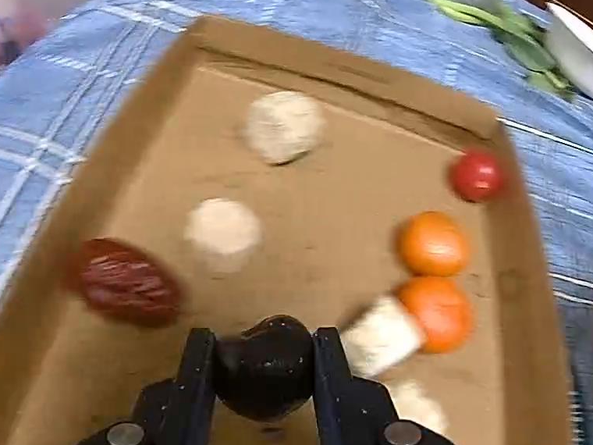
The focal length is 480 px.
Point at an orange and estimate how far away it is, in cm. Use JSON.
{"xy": [437, 302], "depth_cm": 18.3}
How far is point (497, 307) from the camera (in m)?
0.225
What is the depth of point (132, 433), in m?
0.075
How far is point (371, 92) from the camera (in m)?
0.288
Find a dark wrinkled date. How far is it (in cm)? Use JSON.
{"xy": [116, 277], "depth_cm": 16.3}
